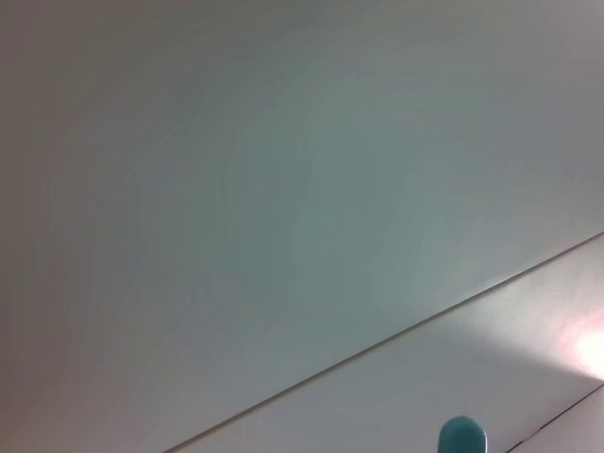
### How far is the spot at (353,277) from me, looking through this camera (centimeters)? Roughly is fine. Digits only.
56

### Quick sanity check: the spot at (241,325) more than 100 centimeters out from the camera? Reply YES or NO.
NO

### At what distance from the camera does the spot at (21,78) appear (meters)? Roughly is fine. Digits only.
0.35

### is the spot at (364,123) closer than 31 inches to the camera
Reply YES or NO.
YES

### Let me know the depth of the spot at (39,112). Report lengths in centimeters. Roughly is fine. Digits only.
36

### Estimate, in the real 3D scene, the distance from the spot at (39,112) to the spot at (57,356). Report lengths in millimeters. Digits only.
182

